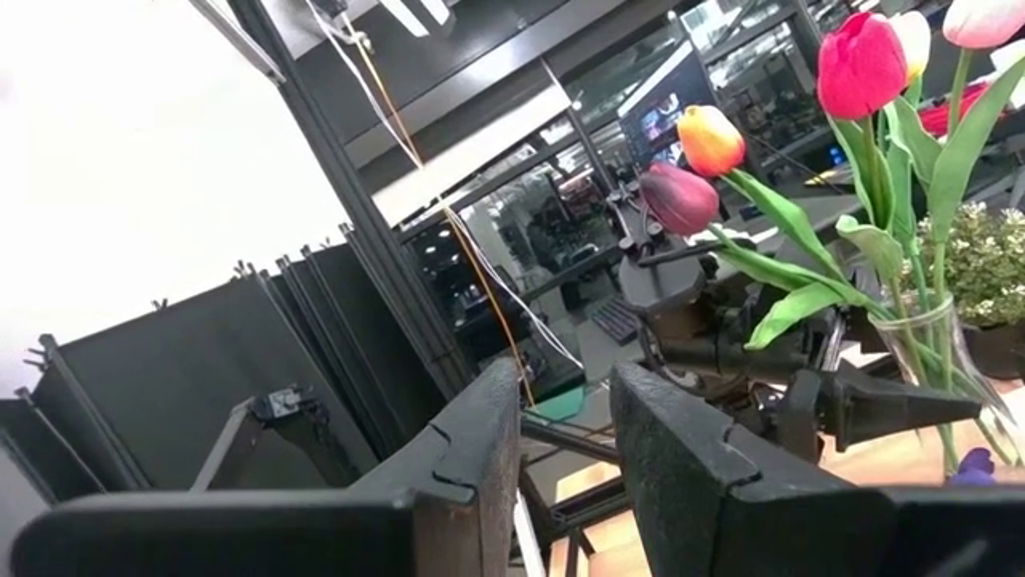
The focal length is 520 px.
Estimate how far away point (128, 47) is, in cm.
267.6
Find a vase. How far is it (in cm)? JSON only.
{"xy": [920, 329], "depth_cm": 32.0}
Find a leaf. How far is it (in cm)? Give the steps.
Pixel: (809, 298)
Edges: (752, 334), (829, 289)
Span in pixels = √((829 - 752)² + (334 - 289)²) = 89 px
Real span ≈ 5.6 cm
Distance = focal length · real span / span in pixels = 520 · 5.6 / 89 = 32.7 cm
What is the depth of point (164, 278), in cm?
237.8
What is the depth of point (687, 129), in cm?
31.0
